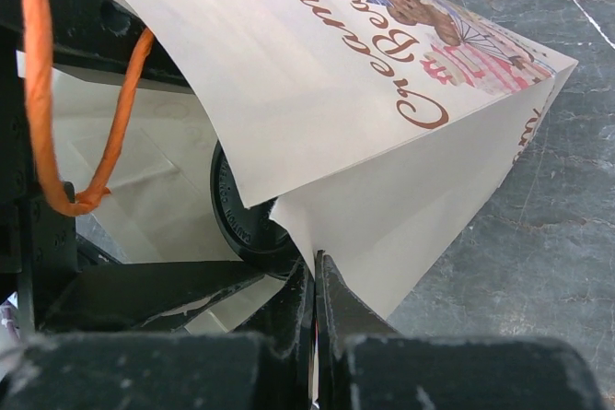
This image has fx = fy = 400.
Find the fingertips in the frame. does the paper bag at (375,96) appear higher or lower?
Higher
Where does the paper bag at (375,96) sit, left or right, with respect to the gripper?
Right
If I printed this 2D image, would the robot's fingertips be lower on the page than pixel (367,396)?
No
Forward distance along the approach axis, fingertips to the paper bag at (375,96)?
4.3 centimeters
